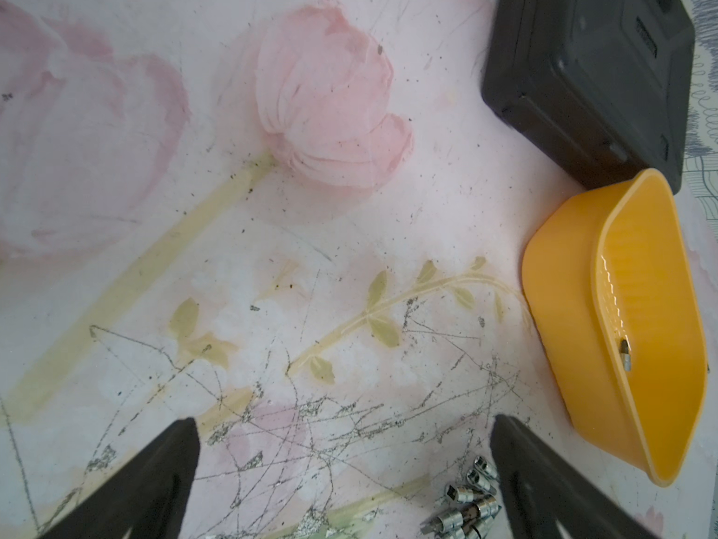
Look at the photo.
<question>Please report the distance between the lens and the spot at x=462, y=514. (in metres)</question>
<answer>Around 0.242 m.</answer>
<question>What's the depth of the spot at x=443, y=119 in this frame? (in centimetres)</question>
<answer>Around 23.9 cm.</answer>
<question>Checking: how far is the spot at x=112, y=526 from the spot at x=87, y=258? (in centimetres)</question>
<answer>Around 10.9 cm.</answer>
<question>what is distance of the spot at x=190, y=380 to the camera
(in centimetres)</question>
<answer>Around 15.1 cm.</answer>
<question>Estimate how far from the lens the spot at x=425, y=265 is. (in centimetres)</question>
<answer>Around 23.1 cm.</answer>
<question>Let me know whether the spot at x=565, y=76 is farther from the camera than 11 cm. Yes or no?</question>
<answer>Yes.</answer>
